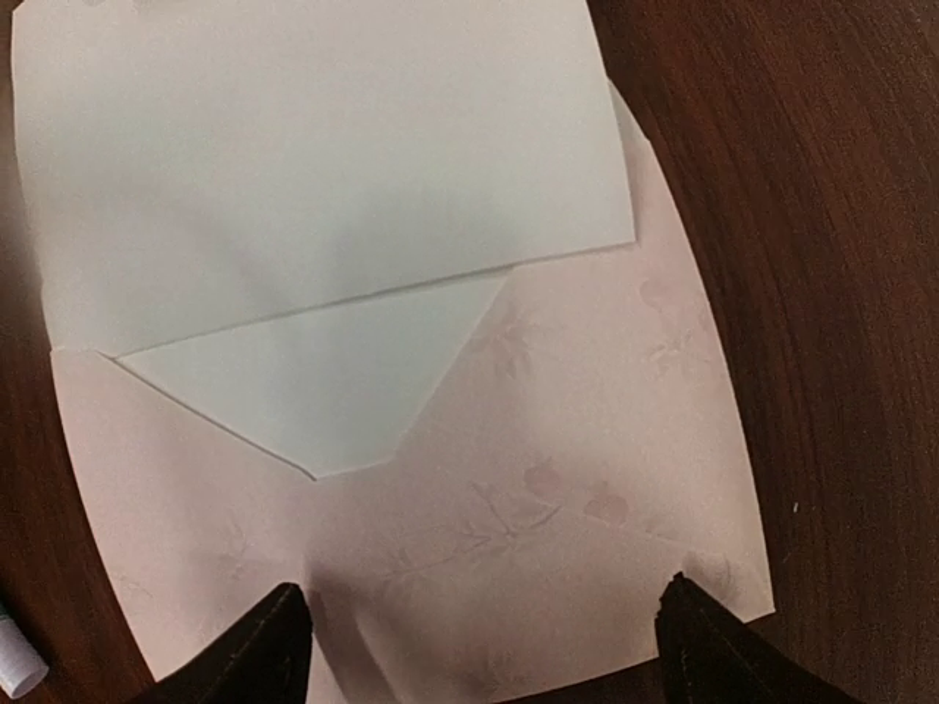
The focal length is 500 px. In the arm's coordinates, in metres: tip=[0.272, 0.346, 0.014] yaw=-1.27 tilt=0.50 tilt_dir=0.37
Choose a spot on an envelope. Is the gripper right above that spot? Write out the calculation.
Envelope: at (490, 565)
Going straight down, the gripper lands at: (485, 610)
Offset right in the picture ≈ 0.002 m
Offset up in the picture ≈ 0.011 m
Picture right, in the arm's axes = (cos(yaw), sin(yaw)) = (cos(-1.27), sin(-1.27)) = (0.296, -0.955)
Picture up, in the arm's axes = (-sin(yaw), cos(yaw)) = (0.955, 0.296)
Move = offset right × picture right + offset up × picture up = 0.002 × (0.296, -0.955) + 0.011 × (0.955, 0.296) = (0.011, 0.001) m
Goal = tip + move = (0.272, 0.346) + (0.011, 0.001) = (0.283, 0.347) m
Distance to move = √(0.011² + 0.001²) = 0.011 m
Lined up (within 0.02 m)? 0.011 < 0.02, so yes
